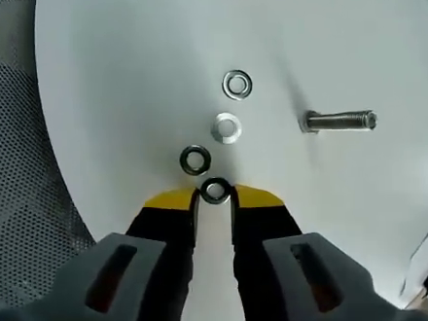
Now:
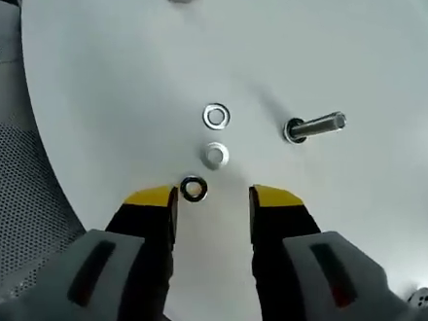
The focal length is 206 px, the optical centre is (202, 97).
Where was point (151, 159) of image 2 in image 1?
[156, 117]
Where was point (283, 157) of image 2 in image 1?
[294, 145]
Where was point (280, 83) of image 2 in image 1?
[308, 67]
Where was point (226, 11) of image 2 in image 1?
out of view
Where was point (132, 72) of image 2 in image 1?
[155, 20]
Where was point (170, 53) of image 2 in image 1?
[200, 8]
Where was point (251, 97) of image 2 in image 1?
[276, 74]
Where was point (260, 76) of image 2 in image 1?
[289, 55]
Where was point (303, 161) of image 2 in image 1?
[313, 155]
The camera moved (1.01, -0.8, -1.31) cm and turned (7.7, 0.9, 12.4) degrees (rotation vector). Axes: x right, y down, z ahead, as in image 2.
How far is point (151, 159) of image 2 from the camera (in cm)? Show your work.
Same point in image 1: (156, 117)
Lens distortion: small
With the camera's turn undone = (156, 117) rotated by (-7.7, -0.9, -12.4) degrees = (160, 156)
Parallax in x = 160 - 151 = 9 px, too small to triangulate
Depth by eye ≈ 14.0 cm
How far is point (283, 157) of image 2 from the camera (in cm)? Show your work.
Same point in image 1: (294, 145)
Lens distortion: too large to triangulate
Depth by eye ≈ 14.0 cm
